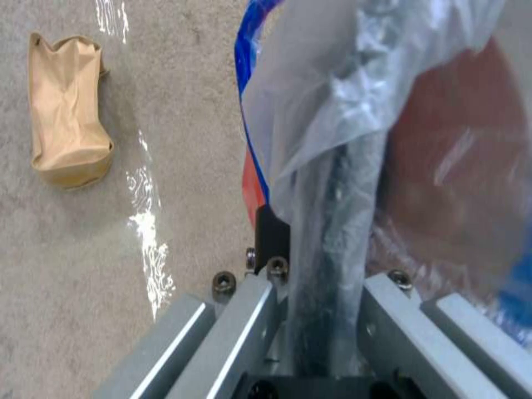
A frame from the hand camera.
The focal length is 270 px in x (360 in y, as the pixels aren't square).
The breadth of the brown carton seen at x=66, y=132 is about 86 mm.
